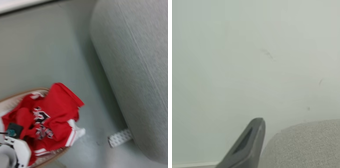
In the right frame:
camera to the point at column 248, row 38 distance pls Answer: 599 mm
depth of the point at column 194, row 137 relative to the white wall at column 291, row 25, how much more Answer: 118 mm
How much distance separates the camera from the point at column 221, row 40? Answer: 603 mm
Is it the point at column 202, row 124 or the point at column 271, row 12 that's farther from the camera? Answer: The point at column 202, row 124
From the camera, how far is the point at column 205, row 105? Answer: 664 mm
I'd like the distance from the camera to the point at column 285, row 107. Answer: 666 mm
